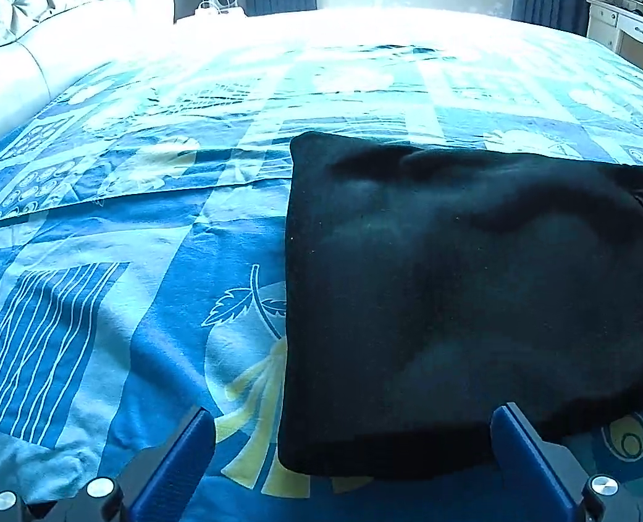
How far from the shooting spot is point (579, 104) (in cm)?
48.7

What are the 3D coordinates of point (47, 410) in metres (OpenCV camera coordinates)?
(-0.180, 0.088, 0.184)

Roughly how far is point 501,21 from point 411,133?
1.214 metres

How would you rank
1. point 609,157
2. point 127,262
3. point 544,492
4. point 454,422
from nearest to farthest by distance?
1. point 544,492
2. point 454,422
3. point 127,262
4. point 609,157

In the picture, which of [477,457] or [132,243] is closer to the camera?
[477,457]

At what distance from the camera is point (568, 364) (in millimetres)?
133

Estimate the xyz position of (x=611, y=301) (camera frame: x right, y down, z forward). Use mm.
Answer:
(149, 17, 155)

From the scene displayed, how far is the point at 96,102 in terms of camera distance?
0.698 meters

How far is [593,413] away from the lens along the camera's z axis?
11.9cm

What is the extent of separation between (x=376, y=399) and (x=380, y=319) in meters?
0.036

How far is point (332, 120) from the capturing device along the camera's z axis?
0.422 metres

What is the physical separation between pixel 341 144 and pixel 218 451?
0.209 metres

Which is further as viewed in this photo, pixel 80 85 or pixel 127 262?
pixel 80 85

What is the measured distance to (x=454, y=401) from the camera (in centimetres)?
12.8

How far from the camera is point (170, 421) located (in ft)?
0.579

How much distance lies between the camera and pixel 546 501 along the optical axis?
0.063 m

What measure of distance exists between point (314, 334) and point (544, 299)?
0.111m

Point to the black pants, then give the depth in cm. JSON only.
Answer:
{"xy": [477, 302], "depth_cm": 16.3}

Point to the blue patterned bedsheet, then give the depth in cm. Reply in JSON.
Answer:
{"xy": [76, 302], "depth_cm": 24.6}
